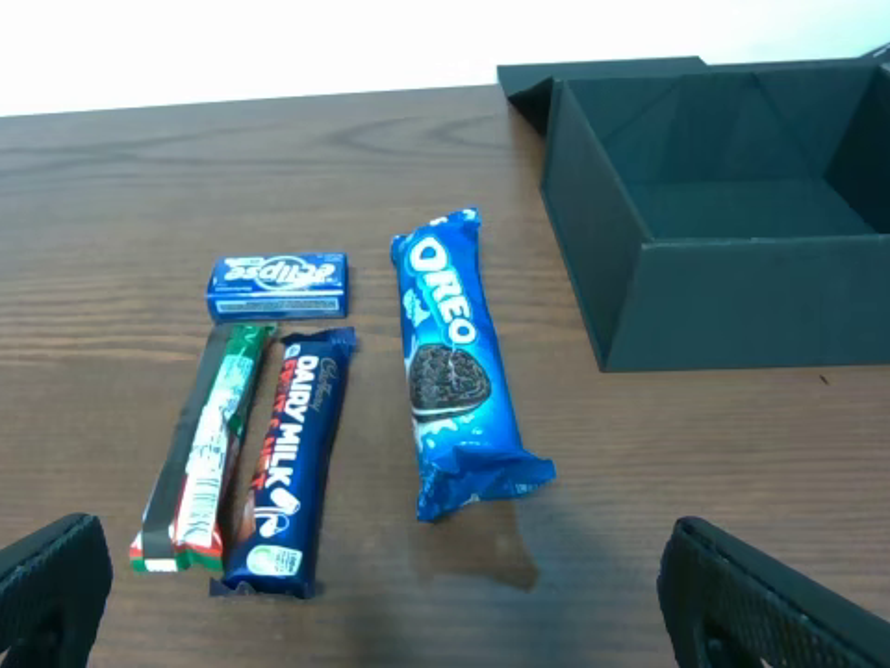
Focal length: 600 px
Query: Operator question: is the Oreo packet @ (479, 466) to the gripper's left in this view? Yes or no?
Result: no
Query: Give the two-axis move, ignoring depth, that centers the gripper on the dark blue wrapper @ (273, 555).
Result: Getting the TCP in line with the dark blue wrapper @ (273, 555) takes 0.04 meters to the left and 0.10 meters down.
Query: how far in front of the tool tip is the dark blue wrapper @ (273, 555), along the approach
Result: The axial distance from the jaws to the dark blue wrapper @ (273, 555) is 0.10 meters.
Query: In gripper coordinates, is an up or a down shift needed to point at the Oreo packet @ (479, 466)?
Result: In the gripper's own frame, pointing straight at the Oreo packet @ (479, 466) requires the gripper to move down.
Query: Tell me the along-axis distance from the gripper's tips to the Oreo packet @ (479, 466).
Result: To be level with the Oreo packet @ (479, 466), the gripper must still advance 0.11 meters.
